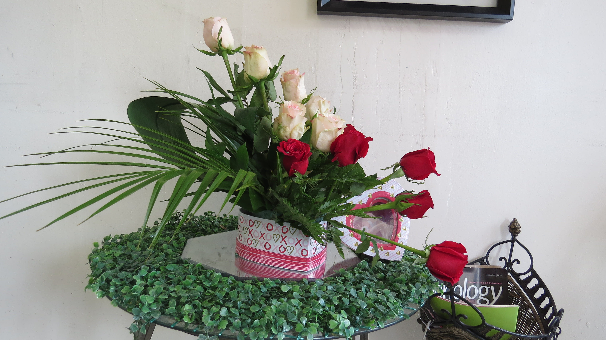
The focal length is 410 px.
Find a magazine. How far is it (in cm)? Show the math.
Pixel: (483, 285)
Edges: (442, 282), (506, 287)
Size in pixels = √((506 - 442)² + (287 - 282)²) = 64 px
Physical size ≈ 15.3 cm
Depth = focal length × physical size / size in pixels = 410 × 15.3 / 64 = 98.0 cm
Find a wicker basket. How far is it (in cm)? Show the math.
Pixel: (519, 295)
Edges: (426, 332), (548, 290)
Size in pixels = √((548 - 426)² + (332 - 290)²) = 129 px
Physical size ≈ 30.5 cm
Depth = focal length × physical size / size in pixels = 410 × 30.5 / 129 = 96.9 cm
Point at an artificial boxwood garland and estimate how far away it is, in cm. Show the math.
Pixel: (253, 296)
Edges: (91, 275), (420, 301)
Size in pixels = √((420 - 91)² + (301 - 275)²) = 330 px
Physical size ≈ 51.1 cm
Depth = focal length × physical size / size in pixels = 410 × 51.1 / 330 = 63.5 cm
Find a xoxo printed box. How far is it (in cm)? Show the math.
Pixel: (277, 244)
Edges: (237, 232), (325, 259)
Size in pixels = √((325 - 237)² + (259 - 232)²) = 92 px
Physical size ≈ 16.0 cm
Depth = focal length × physical size / size in pixels = 410 × 16.0 / 92 = 71.3 cm
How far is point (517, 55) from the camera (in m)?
1.034
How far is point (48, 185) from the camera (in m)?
1.068
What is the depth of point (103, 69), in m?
1.035
